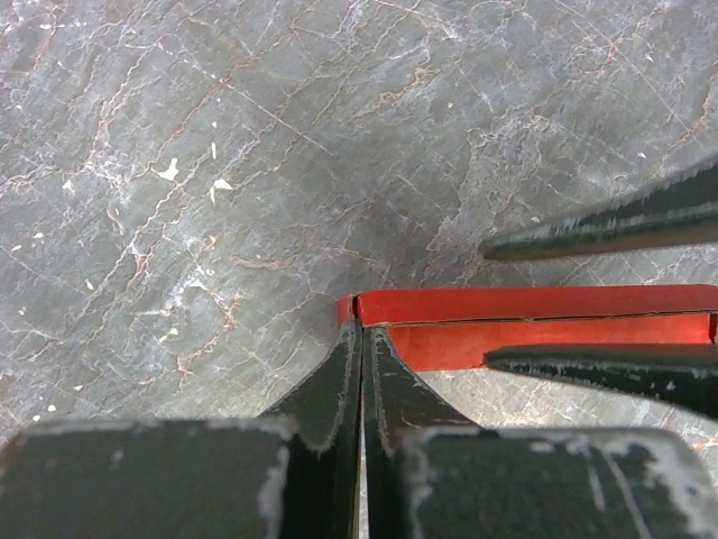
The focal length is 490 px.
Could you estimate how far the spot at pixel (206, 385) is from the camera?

0.222 m.

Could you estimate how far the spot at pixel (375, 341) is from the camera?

0.124 m.

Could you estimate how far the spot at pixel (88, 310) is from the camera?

0.221 m.

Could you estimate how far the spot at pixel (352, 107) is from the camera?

0.245 m.

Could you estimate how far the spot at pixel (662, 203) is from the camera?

0.089 m.

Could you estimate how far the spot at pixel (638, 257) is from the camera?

0.252 m.

